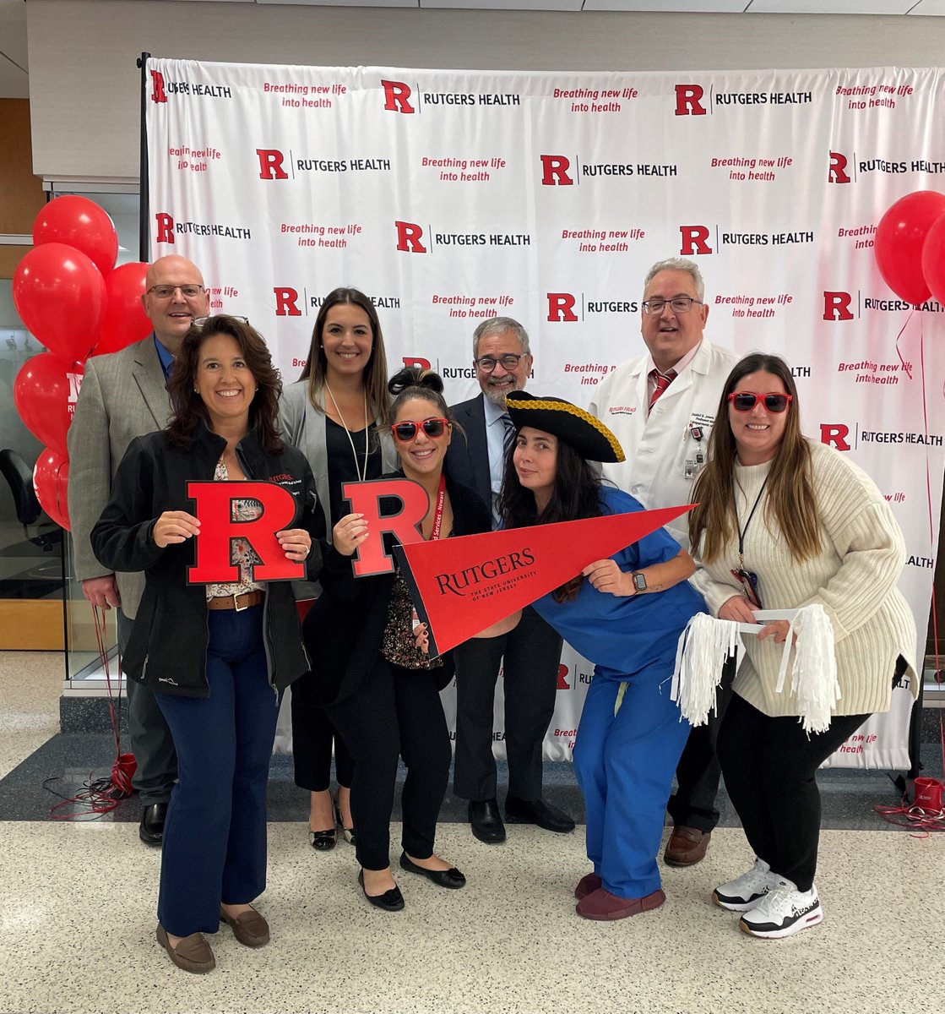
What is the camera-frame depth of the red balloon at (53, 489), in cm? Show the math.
Opposite edges: (50, 449), (52, 521)
Actual span across the view ≈ 31.2 cm
Span in pixels = sqrt((52 - 50)^2 + (521 - 449)^2) = 72 px
Focal length ≈ 800 px
Depth = focal length * actual span / span in pixels = 800 * 31.2 / 72 = 346.7 cm
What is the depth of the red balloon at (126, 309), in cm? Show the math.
Opposite edges: (134, 262), (119, 350)
Actual span across the view ≈ 36.9 cm
Span in pixels = sqrt((134 - 119)^2 + (350 - 262)^2) = 89 px
Depth = focal length * actual span / span in pixels = 800 * 36.9 / 89 = 331.7 cm
